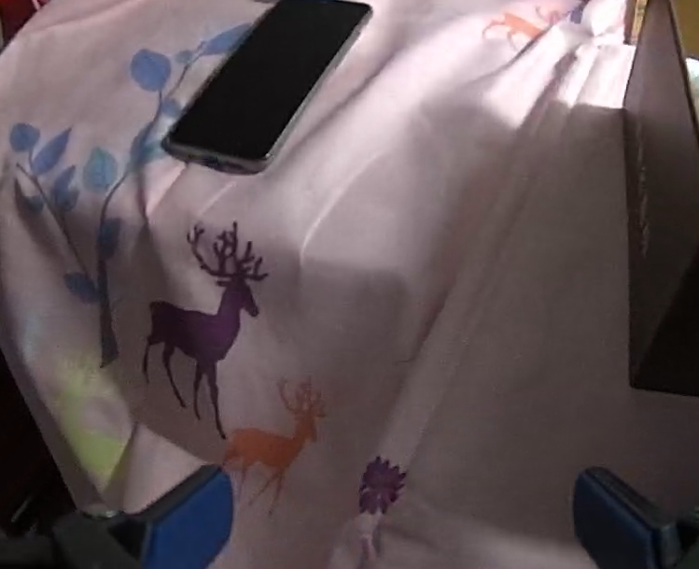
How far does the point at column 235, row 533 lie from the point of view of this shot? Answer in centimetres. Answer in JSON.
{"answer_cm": 35.3}

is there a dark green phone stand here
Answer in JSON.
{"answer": false}

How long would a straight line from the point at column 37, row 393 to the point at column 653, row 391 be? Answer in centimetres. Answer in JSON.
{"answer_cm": 39.1}

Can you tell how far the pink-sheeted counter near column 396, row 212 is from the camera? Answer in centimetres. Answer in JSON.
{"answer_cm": 37.8}

